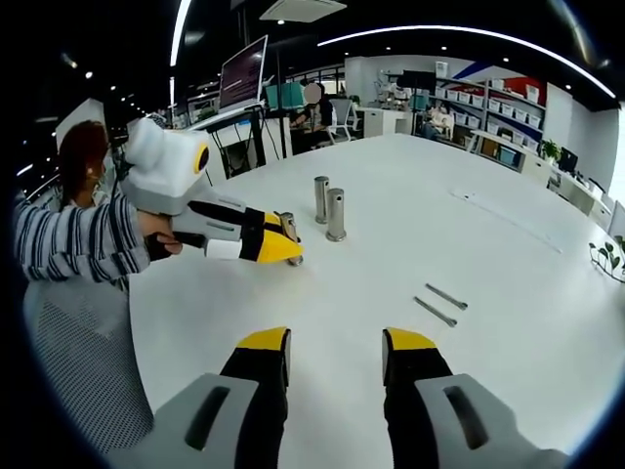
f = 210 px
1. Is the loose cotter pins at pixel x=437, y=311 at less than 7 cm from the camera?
No.
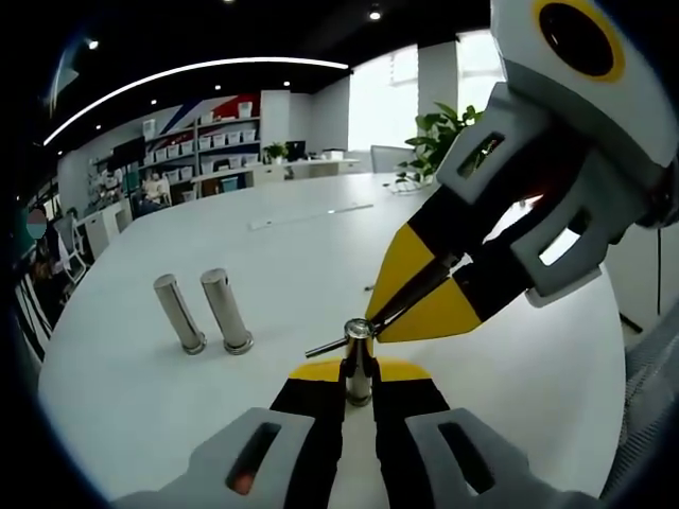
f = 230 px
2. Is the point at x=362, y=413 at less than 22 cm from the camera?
Yes.
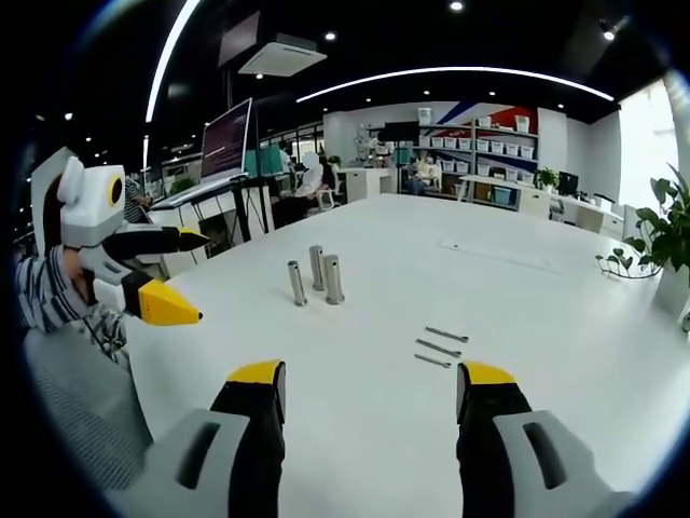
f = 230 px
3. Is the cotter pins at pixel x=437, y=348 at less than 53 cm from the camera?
Yes.
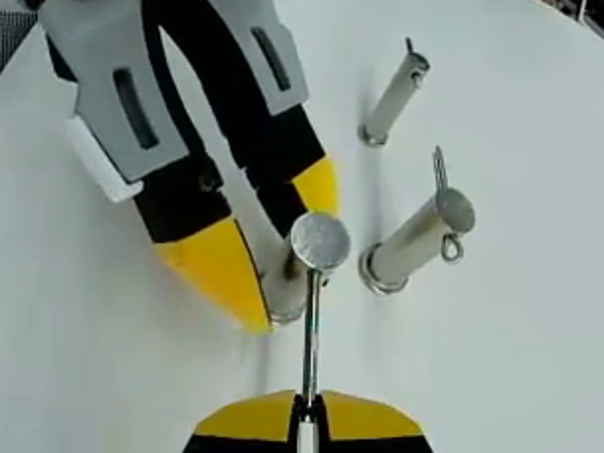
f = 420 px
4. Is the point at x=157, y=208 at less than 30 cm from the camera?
Yes.
